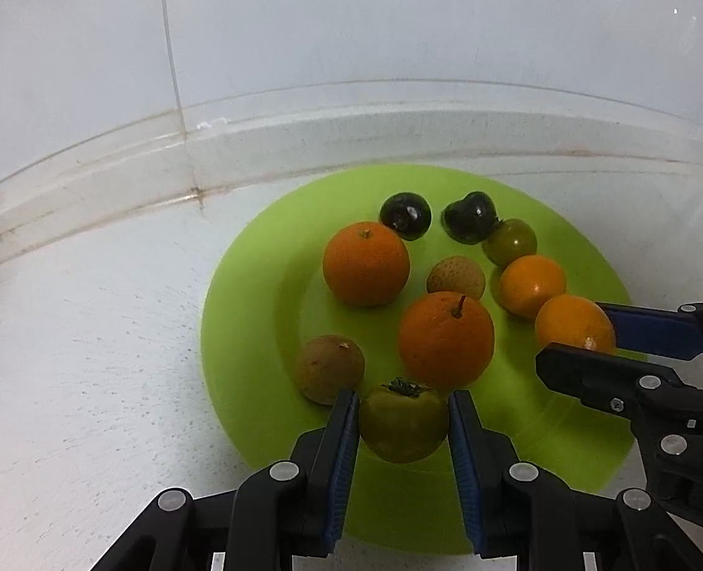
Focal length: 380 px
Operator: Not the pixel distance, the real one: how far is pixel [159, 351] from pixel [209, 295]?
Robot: 4.3 cm.
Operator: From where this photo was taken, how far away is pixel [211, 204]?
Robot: 24.9 cm.
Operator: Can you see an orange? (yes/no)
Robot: Yes.
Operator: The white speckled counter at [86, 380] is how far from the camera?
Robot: 16.2 cm.
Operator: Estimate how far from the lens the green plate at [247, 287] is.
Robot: 17.8 cm.
